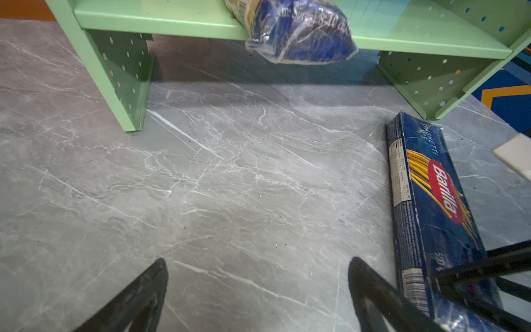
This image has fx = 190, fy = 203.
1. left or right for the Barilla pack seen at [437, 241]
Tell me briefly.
Hmm, right.
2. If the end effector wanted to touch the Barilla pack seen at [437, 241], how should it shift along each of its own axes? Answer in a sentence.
Go 0.175 m right, 0.057 m down and 0.065 m forward.
